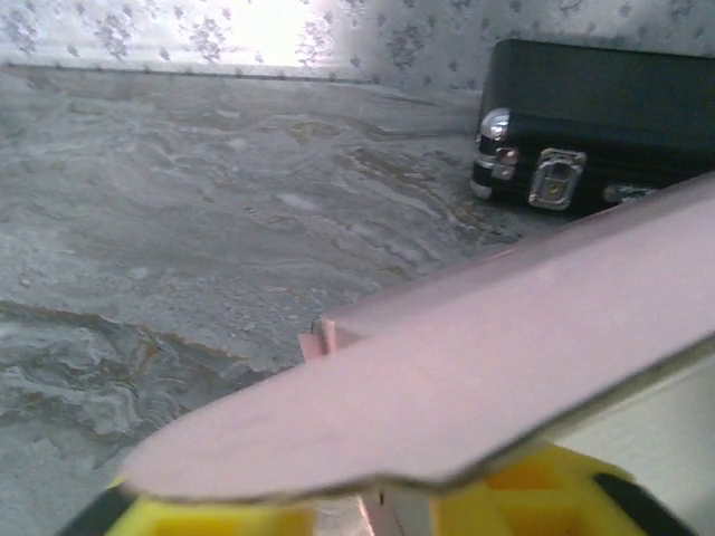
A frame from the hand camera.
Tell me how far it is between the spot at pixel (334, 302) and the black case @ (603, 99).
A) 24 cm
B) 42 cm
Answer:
A
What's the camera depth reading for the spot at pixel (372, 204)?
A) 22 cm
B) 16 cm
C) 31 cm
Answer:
C
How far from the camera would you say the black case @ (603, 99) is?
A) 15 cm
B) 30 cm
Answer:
B
